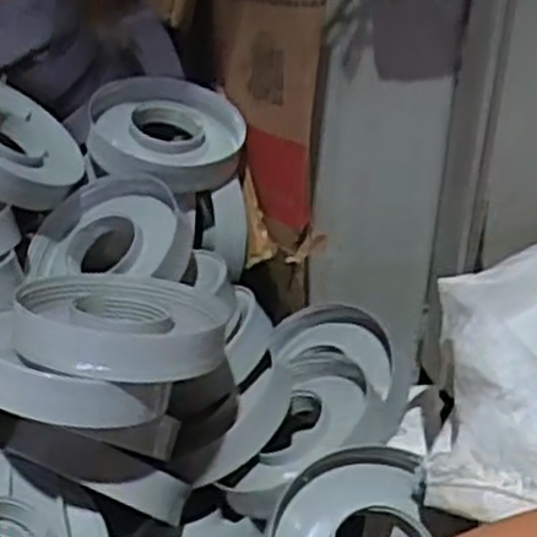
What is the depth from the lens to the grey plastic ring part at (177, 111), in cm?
87.0
